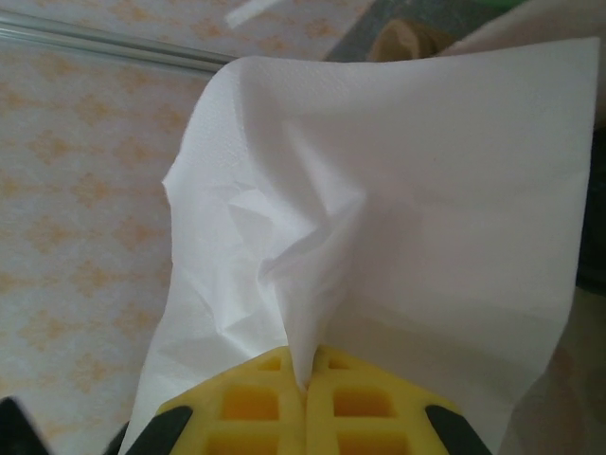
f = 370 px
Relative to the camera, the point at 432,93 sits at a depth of 5.3 inches.
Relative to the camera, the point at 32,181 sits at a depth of 22.5 inches.
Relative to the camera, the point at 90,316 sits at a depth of 22.6 inches.
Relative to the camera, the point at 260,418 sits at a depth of 2.9 inches.
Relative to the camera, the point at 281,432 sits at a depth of 2.3 inches.
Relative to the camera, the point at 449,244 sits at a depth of 5.2 inches.
